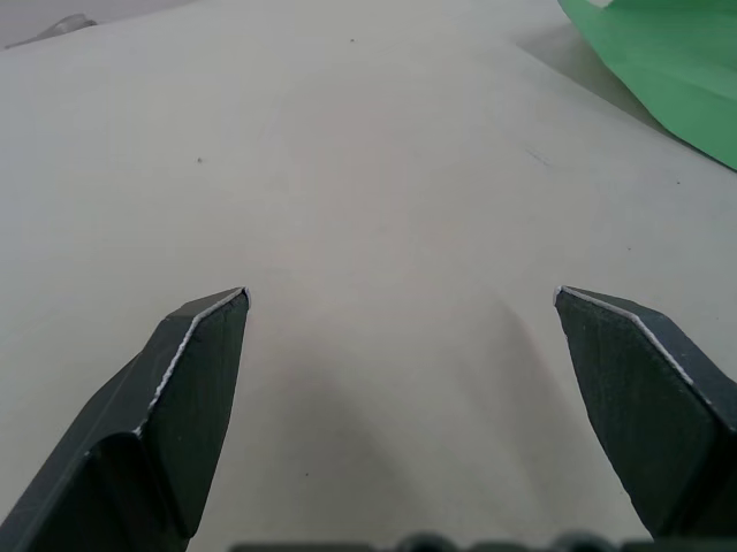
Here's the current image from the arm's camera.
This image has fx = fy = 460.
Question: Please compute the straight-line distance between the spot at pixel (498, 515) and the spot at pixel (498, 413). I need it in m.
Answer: 0.022

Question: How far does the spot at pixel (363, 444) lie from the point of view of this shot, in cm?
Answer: 10.3

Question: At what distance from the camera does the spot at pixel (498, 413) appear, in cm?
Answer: 10.8

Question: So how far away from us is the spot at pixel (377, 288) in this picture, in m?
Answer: 0.130

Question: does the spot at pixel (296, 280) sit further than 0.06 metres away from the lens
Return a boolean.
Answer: True

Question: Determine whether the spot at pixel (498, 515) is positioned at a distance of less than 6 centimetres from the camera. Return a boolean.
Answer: False

